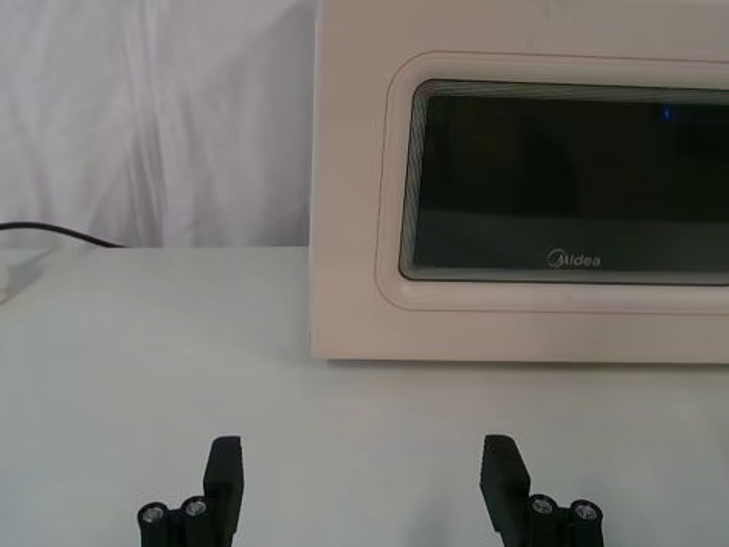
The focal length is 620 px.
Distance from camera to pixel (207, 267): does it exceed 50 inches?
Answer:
no
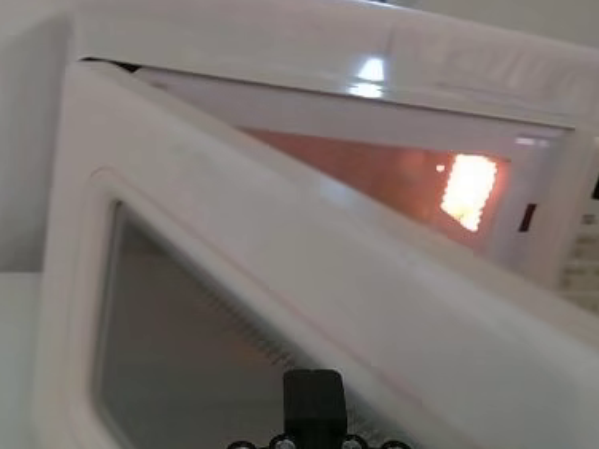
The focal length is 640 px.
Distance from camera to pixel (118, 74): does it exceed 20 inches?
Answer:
no
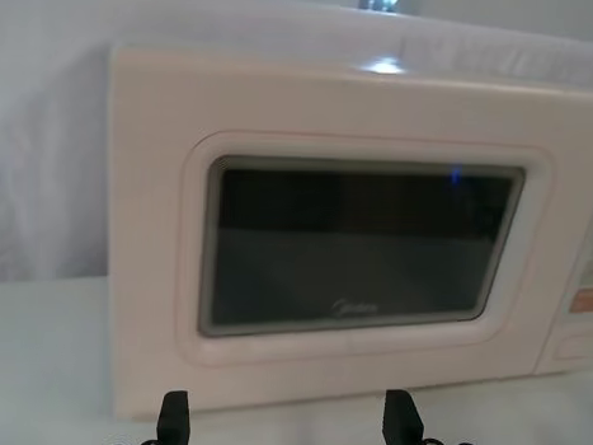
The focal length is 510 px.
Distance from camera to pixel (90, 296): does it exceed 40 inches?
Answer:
no
